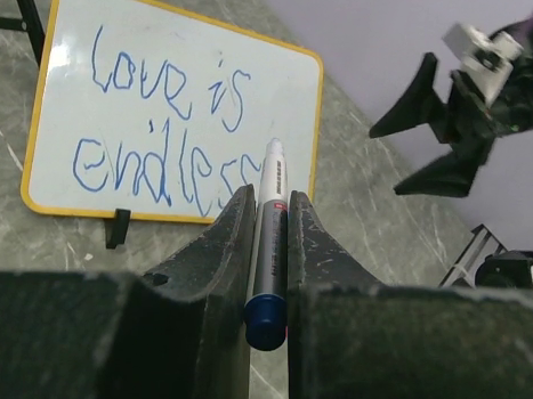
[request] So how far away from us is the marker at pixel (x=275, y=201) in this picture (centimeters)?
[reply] 13.0 centimeters
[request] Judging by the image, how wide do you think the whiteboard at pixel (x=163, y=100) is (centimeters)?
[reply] 20.8 centimeters
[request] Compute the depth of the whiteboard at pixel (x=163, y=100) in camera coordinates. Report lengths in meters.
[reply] 0.438 meters
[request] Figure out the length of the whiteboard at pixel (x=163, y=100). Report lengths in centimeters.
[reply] 30.0 centimeters
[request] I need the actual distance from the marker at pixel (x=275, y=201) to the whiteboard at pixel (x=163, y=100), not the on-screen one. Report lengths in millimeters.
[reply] 337 millimeters
